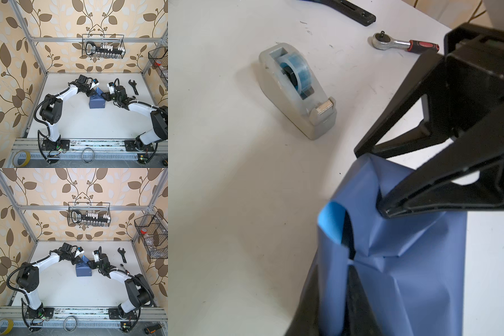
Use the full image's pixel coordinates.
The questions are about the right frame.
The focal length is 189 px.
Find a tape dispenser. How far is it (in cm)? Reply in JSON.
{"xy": [294, 91], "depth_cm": 24.2}
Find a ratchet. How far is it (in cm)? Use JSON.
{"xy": [403, 44], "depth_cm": 37.2}
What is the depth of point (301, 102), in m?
0.244
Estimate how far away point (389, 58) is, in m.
0.365
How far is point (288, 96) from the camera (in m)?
0.240
